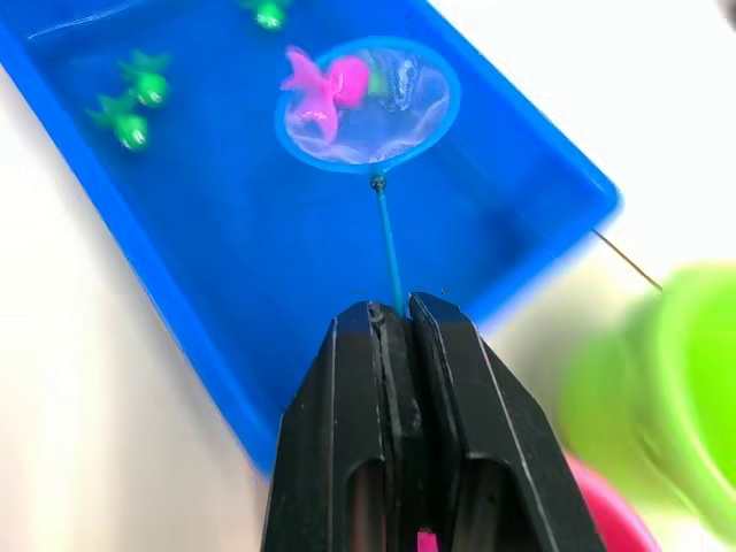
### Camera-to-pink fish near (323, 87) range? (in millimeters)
188 mm

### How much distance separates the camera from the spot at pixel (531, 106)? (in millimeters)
225 mm

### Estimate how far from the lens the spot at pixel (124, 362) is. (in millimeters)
198 mm

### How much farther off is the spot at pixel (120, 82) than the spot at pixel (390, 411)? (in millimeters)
183 mm

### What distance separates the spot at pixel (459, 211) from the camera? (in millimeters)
237 mm

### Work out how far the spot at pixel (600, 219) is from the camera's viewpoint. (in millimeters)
207 mm

